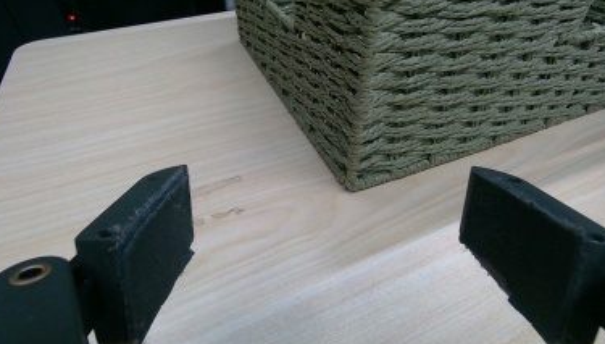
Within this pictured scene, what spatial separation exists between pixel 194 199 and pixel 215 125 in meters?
0.078

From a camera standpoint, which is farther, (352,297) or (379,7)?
(352,297)

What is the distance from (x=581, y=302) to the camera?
7.1 centimetres

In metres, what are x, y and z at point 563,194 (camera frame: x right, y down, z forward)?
(0.164, 0.014, 0.221)

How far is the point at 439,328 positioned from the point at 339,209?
0.271ft

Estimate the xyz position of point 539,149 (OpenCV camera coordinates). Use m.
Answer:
(0.170, -0.016, 0.252)

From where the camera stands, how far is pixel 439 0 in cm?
16.3

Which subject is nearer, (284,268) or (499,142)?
(284,268)

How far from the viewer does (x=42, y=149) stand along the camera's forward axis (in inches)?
10.21

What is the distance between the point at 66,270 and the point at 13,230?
19.8cm

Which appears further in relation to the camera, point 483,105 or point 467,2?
point 483,105

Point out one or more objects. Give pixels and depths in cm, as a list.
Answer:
- basket (441, 75): 19.3 cm

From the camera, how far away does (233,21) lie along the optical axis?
42.9 cm

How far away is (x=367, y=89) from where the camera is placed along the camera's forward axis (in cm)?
17.8

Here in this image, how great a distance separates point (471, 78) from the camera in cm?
20.4

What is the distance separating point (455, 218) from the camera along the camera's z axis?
20.9 centimetres

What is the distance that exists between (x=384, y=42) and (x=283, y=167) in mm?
110

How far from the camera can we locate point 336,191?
22.7 centimetres
